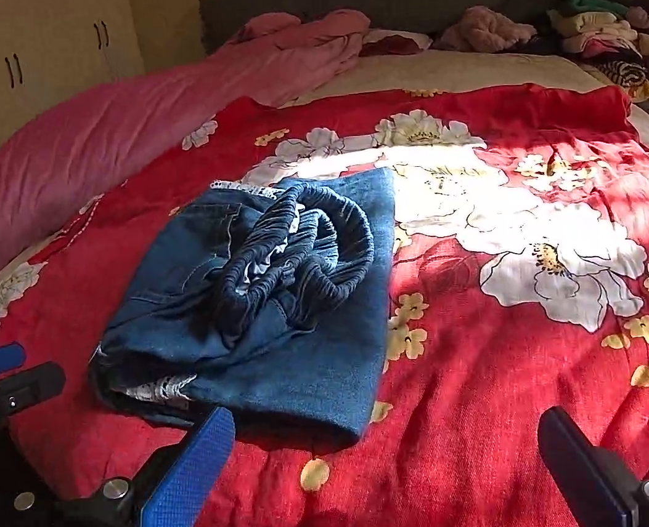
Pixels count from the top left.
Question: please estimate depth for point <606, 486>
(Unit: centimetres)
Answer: Its depth is about 5.4 cm.

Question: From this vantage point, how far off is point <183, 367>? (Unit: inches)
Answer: 7.7 in.

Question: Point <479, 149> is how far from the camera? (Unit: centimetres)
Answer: Estimated at 40.7 cm.

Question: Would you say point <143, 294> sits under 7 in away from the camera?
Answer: No

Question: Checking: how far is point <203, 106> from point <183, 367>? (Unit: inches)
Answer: About 26.6 in, straight-line.

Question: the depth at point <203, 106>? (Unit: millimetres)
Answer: Around 721 mm.

